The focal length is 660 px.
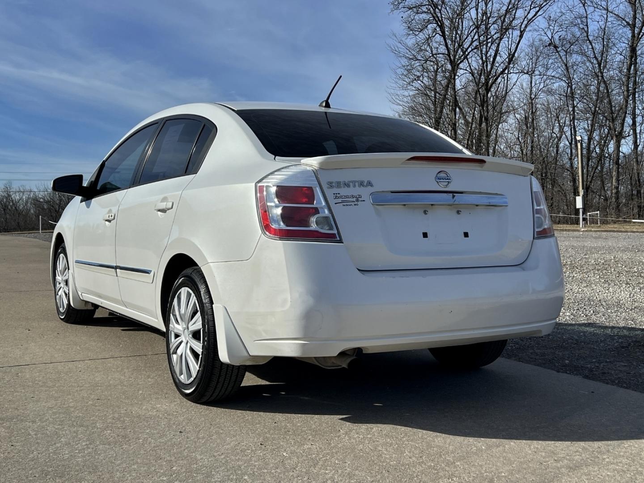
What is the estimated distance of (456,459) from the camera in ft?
9.36

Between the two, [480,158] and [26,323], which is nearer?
[480,158]

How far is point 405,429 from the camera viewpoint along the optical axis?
326 centimetres

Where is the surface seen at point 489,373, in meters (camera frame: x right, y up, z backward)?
(1.12, -0.88, -4.42)

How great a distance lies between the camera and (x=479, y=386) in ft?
13.5

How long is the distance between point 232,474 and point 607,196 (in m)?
46.3

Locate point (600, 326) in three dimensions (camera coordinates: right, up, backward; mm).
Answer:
(2425, -738, -5793)

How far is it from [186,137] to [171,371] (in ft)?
4.80

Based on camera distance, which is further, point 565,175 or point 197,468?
point 565,175

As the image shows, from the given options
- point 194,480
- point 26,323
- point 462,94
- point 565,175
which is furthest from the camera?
point 565,175

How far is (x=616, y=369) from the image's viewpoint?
4.42 metres

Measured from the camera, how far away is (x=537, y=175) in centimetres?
4847

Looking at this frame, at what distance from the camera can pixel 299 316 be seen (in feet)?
9.76

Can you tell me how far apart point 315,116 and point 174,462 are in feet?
7.35

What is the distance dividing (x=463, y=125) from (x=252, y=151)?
111 ft

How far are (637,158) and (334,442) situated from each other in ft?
143

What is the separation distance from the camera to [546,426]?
332cm

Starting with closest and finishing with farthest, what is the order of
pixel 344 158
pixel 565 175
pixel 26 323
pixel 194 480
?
pixel 194 480
pixel 344 158
pixel 26 323
pixel 565 175

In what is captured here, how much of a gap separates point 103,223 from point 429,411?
9.29 ft

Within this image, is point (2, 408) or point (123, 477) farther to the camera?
point (2, 408)

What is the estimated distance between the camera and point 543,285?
352 centimetres

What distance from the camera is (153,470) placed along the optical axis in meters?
2.71

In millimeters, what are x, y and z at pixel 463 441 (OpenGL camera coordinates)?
(660, -928, -3092)
